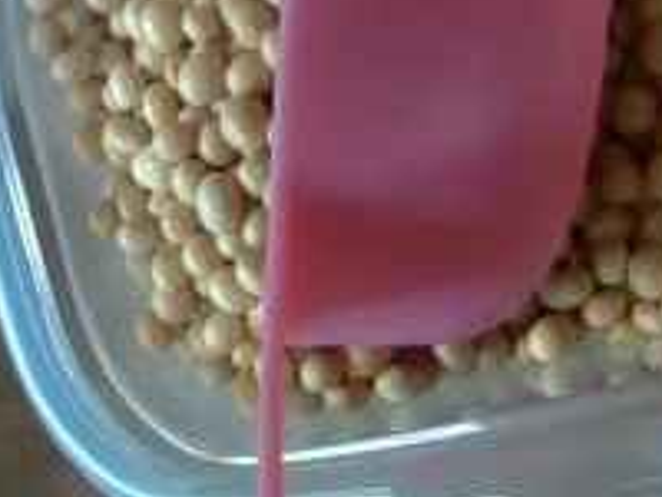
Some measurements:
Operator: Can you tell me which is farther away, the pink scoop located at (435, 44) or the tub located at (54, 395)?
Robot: The tub.
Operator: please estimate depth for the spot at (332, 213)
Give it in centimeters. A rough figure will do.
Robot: 11 cm.
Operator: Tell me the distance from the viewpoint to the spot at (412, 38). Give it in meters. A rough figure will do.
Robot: 0.11 m.
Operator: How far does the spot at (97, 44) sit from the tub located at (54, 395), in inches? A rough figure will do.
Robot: 2 in.
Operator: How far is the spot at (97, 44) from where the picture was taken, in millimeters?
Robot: 160 mm.
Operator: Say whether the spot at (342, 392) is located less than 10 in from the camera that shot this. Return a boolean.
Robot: True
